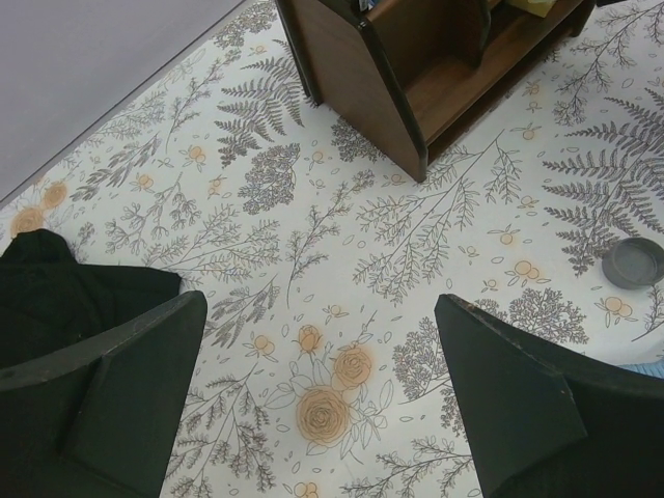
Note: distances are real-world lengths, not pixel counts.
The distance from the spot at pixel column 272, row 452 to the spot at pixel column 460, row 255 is 199 mm.
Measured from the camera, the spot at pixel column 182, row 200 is 375 mm away.
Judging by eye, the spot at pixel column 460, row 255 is 303 mm from the camera.
